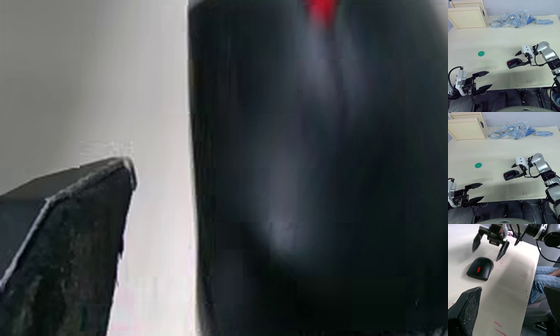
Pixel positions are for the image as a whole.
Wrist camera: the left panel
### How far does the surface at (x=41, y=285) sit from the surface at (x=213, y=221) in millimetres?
I get 64 mm.

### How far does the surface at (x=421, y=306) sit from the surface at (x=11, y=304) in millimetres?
I get 70 mm.

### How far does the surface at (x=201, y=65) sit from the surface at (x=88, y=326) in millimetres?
I get 82 mm.

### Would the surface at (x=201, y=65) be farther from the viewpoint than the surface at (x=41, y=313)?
Yes

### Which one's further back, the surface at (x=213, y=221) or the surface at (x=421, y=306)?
That's the surface at (x=213, y=221).

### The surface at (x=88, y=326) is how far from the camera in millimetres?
83 mm.

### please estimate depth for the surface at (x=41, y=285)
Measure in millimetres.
Approximately 70 mm.

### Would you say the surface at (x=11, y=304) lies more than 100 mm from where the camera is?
No

